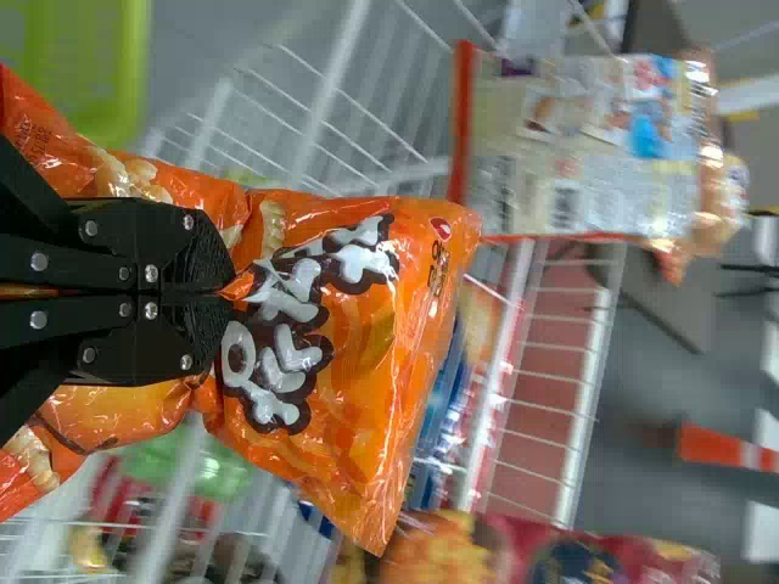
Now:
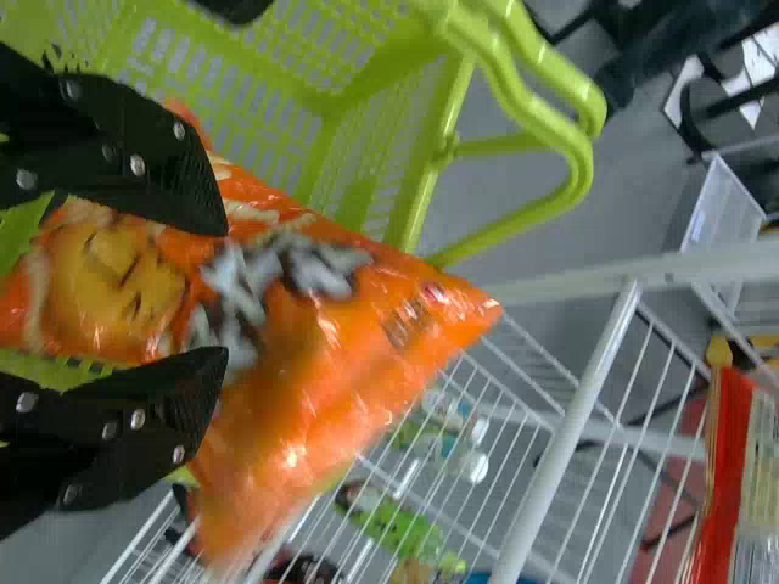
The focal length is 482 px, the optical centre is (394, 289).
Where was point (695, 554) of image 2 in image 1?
[446, 193]
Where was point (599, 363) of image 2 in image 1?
[344, 35]
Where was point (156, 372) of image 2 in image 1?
on the gripper
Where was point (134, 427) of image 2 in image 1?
on the gripper
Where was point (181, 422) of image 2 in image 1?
on the gripper
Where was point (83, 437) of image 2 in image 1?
on the gripper
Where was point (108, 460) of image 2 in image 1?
on the gripper
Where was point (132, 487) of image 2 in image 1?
on the gripper
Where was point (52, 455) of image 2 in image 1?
on the gripper
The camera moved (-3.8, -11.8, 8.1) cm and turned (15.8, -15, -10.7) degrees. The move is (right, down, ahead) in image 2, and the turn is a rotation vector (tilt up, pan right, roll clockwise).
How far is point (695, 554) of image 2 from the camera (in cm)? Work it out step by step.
In image 1: (446, 193)
Lens distortion: small
Corrected for the turn = (446, 193) rotated by (-15.8, 15, 10.7) degrees = (584, 350)
Shift in y = 350 - 554 = -204 px
Pixels from centre = 350 - 289 = 61 px
Depth = (focal length × move down - pixels from centre × move ahead) / shift = (482 × (-11.8) - 61 × 8.1) / (-204) = (-5687.6 - 494.1) / (-204) = -6181.7 / (-204) = 30.3 cm
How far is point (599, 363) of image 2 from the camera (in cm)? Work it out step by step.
In image 1: (344, 35)
Lens distortion: small
Corrected for the turn = (344, 35) rotated by (-15.8, 15, 10.7) degrees = (502, 191)
Shift in y = 191 - 363 = -172 px
Pixels from centre = 191 - 289 = -98 px
Depth = (focal length × move down - pixels from centre × move ahead) / shift = (482 × (-11.8) - (-98) × 8.1) / (-172) = (-5687.6 - (-793.8)) / (-172) = -4893.8 / (-172) = 28.5 cm
